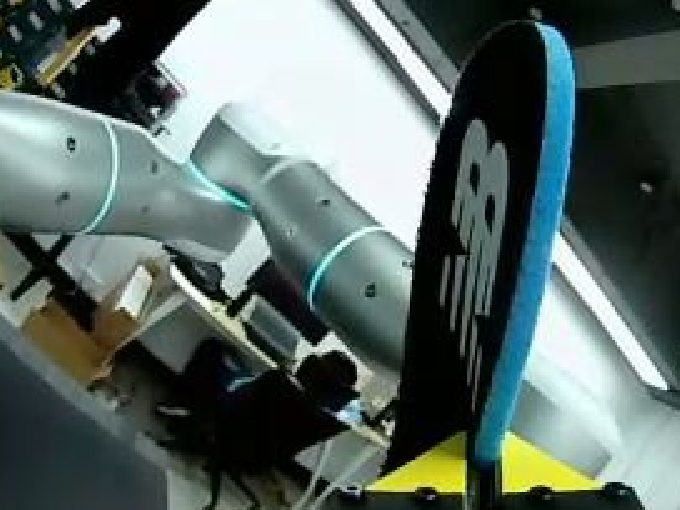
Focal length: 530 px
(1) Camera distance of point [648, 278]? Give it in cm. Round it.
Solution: About 353 centimeters from the camera.
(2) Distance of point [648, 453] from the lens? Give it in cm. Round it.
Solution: I'd say 410 centimeters.
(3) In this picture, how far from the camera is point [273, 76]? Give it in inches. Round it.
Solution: Its depth is about 122 inches.
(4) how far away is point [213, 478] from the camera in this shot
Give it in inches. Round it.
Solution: 97 inches, roughly.
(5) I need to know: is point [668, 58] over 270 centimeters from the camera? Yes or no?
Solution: no
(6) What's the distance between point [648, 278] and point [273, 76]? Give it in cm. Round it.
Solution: About 308 centimeters, straight-line.
